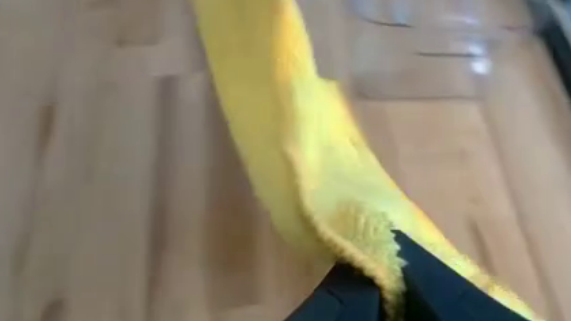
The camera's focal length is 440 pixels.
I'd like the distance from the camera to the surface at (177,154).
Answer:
around 40.8 centimetres
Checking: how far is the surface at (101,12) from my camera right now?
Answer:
around 49.8 centimetres
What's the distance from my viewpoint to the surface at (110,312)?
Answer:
around 34.3 centimetres
